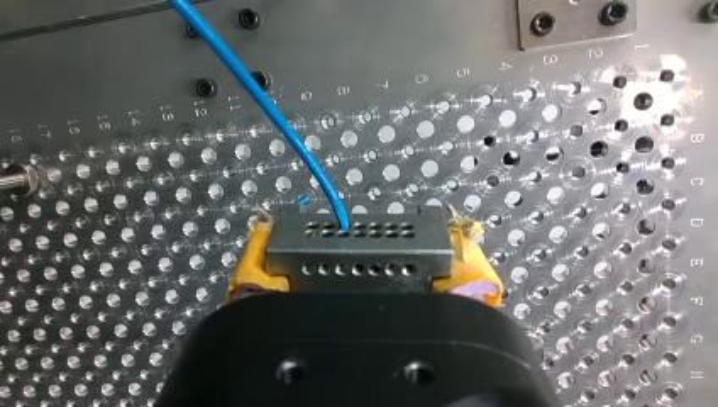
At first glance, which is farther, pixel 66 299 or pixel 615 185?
pixel 66 299

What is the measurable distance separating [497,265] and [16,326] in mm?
307

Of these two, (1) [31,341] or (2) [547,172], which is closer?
(2) [547,172]

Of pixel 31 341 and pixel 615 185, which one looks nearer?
pixel 615 185

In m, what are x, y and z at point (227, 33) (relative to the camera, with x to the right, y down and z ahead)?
(-0.070, -0.096, 0.268)

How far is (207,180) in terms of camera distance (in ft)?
0.946

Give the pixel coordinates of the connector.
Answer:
(359, 243)

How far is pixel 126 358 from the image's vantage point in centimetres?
32.5

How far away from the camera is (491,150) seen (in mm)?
257

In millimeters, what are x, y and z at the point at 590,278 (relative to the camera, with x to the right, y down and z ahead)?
(119, 32, 266)

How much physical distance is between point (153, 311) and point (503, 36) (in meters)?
0.252

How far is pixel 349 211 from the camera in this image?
0.277 m

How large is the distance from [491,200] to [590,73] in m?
0.075

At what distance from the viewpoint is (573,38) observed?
9.26 inches

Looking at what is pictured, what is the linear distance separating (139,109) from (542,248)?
232 mm

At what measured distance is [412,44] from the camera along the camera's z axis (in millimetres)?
252

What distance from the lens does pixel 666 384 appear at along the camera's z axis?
0.275 metres

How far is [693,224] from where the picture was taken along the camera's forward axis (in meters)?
0.249
